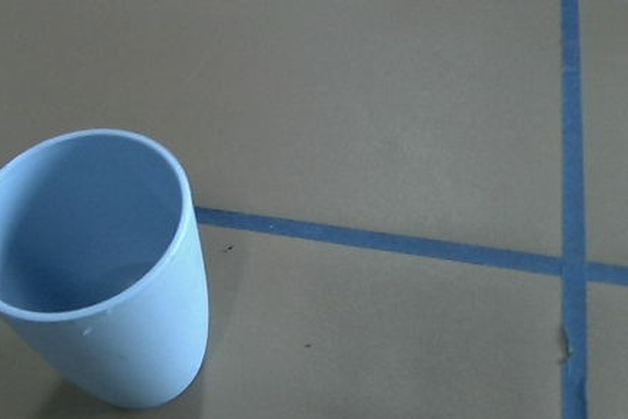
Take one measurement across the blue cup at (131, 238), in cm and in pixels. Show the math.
Real size ≈ 7.4 cm
Opposite edges: (29, 344), (187, 181)
Apparent size = √((187 − 29)² + (344 − 181)²) = 227 px
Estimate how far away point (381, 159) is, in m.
0.354
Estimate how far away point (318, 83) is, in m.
0.396
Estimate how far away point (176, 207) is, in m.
0.250
